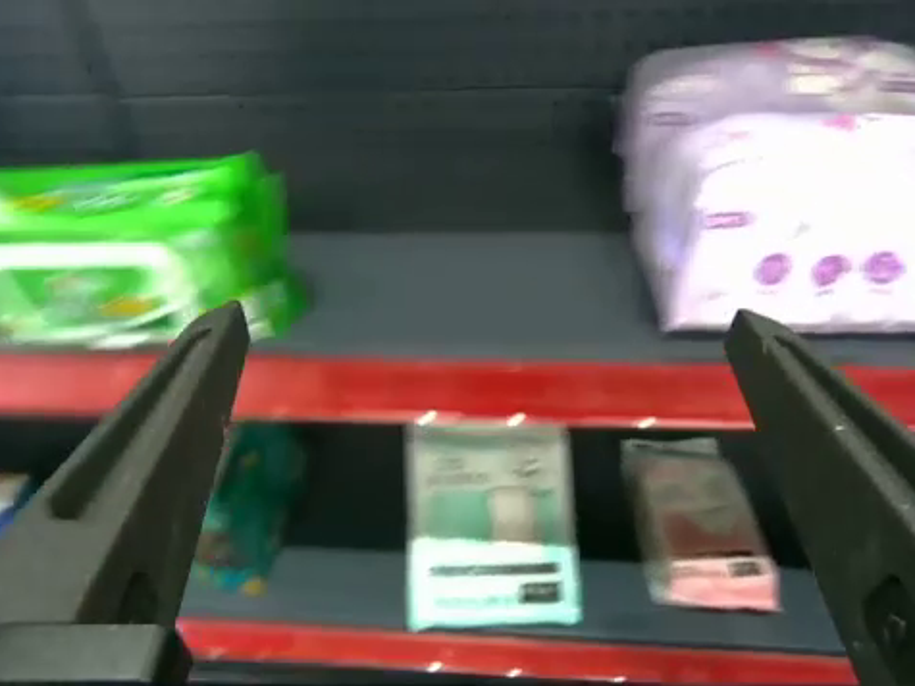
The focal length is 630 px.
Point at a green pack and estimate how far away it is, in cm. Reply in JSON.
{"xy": [99, 243], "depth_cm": 33.5}
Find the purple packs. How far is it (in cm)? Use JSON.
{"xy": [848, 193], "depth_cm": 33.3}
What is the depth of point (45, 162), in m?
0.63
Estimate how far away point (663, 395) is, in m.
0.38
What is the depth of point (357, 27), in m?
0.54
